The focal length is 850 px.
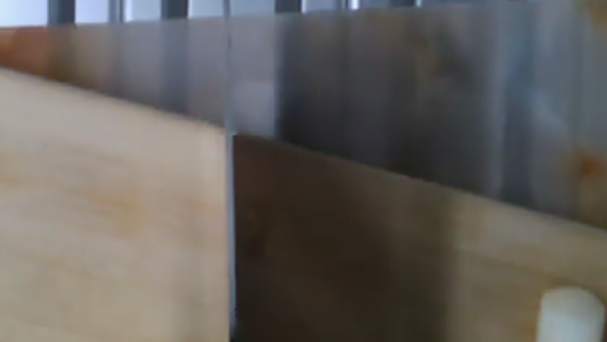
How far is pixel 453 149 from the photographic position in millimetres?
298

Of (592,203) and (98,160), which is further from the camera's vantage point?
(592,203)

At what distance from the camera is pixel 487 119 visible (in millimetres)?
298

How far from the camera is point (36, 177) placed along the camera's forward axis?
275 mm

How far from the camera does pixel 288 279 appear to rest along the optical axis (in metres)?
0.28

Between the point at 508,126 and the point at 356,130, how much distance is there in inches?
2.06

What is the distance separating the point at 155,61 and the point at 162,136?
0.03 meters

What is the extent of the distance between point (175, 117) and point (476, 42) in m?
0.11

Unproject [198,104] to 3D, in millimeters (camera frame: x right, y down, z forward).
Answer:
(-37, -23, 294)

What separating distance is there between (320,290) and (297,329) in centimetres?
1.5

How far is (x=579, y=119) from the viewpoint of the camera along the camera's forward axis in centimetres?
29.9

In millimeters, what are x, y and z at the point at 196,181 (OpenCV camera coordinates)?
(-35, 3, 278)

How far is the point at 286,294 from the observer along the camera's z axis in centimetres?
28.1

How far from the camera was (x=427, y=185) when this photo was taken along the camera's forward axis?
28.2 cm

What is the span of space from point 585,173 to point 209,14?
0.14 metres

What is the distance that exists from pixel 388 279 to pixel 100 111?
0.358ft

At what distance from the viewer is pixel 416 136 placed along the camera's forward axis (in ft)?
0.97

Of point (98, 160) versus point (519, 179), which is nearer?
point (98, 160)

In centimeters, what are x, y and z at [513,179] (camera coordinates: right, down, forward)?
(7.2, 0.3, 29.9)

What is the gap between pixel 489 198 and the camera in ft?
0.98
